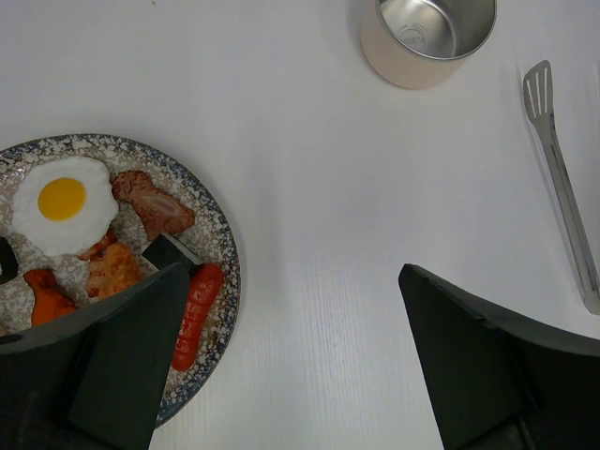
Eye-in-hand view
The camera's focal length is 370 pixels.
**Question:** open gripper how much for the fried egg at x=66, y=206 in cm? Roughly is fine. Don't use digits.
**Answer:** eight centimetres

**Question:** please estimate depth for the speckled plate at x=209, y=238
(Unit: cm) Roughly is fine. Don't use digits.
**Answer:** thirty-four centimetres

